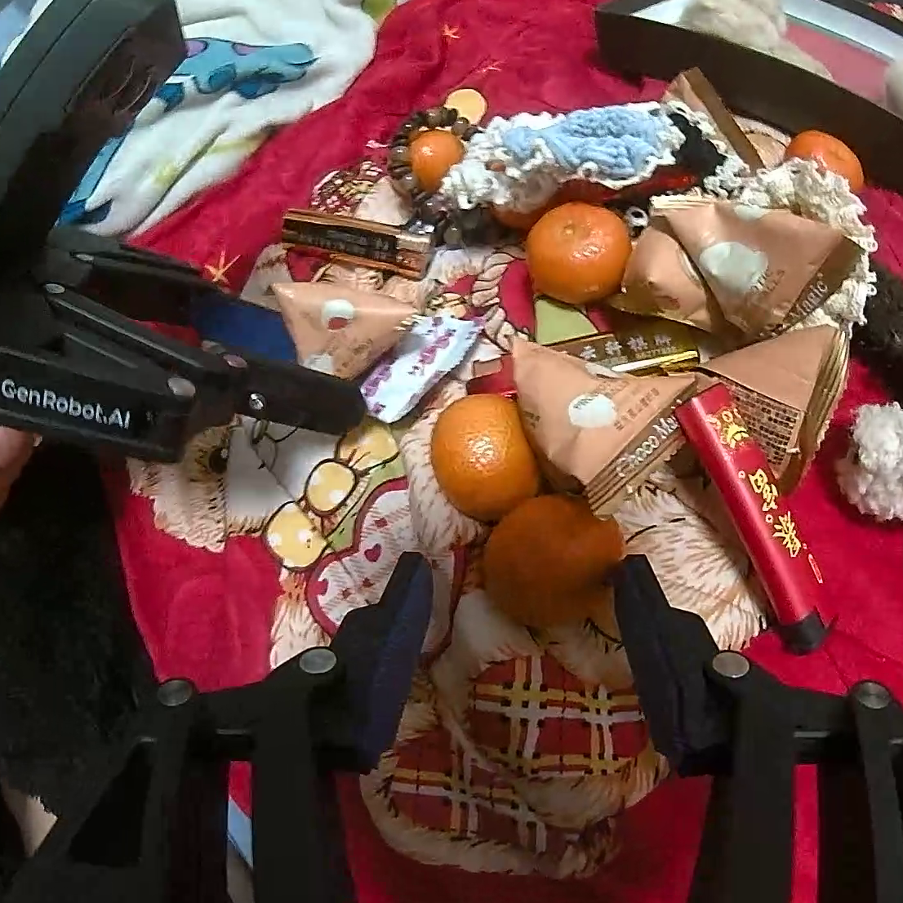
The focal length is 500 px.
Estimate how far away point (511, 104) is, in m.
0.23
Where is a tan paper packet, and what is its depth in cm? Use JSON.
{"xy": [605, 429], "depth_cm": 10.2}
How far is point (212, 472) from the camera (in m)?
0.16
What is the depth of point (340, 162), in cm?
23.2
